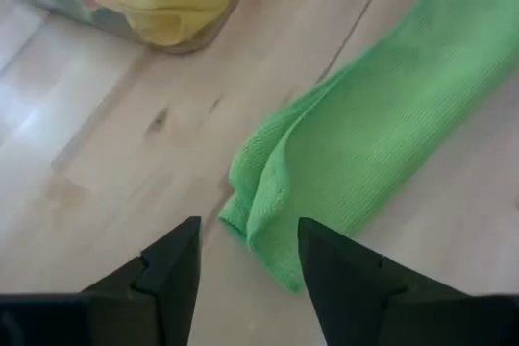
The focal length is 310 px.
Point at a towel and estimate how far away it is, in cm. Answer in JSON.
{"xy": [335, 152], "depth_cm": 18.3}
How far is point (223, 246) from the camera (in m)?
0.181
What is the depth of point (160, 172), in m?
0.201
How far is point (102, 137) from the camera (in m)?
0.214
